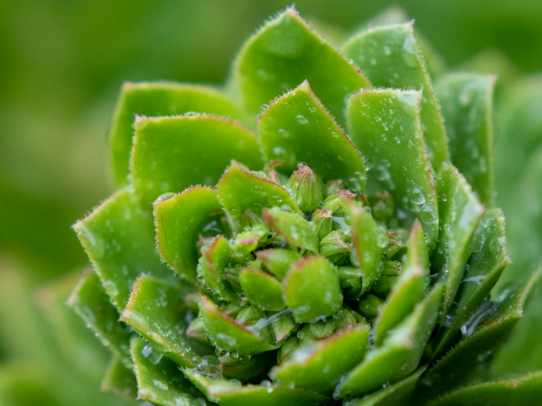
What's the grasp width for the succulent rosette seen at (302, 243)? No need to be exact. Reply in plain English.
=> The succulent rosette seen at (302, 243) measures 4 centimeters across.
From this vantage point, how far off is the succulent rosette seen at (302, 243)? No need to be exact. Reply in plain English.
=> Seen from the camera, the succulent rosette seen at (302, 243) lies at a depth of 13 centimeters.
